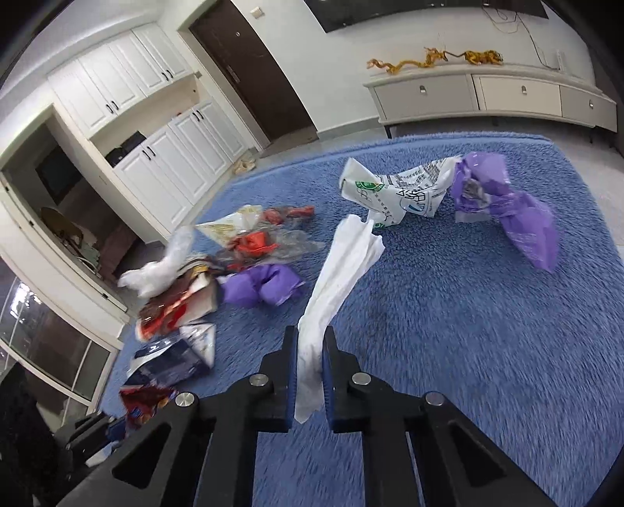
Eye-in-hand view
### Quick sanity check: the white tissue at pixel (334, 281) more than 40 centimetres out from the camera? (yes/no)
No

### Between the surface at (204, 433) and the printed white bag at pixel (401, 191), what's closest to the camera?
The surface at (204, 433)

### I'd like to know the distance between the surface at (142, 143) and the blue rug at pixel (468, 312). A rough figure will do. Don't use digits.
Two hundred thirty-eight centimetres

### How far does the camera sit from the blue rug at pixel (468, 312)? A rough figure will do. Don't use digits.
Twelve centimetres

